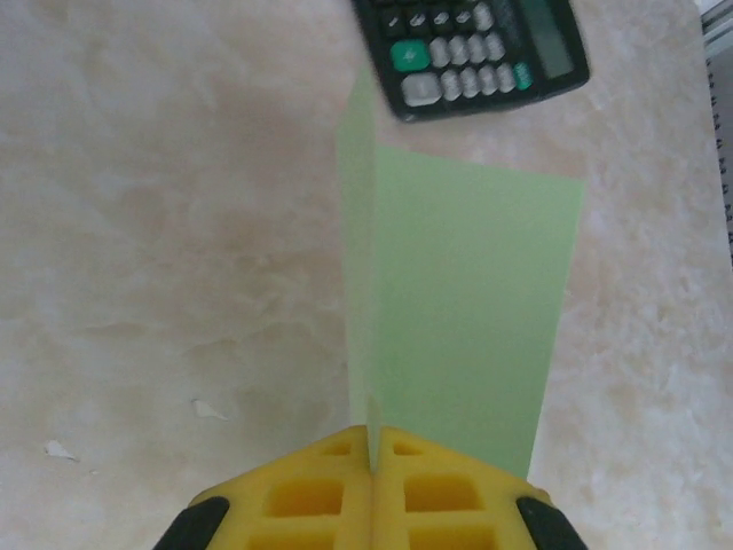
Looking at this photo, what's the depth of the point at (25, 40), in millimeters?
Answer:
Its depth is about 188 millimeters.
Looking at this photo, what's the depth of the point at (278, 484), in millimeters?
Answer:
Its depth is about 70 millimeters.
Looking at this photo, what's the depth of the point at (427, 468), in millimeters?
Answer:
Its depth is about 72 millimeters.
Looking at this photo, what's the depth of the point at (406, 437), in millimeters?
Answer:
Its depth is about 84 millimeters.
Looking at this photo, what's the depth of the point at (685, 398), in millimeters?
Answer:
Its depth is about 343 millimeters.
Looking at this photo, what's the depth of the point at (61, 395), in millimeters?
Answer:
Its depth is about 168 millimeters.
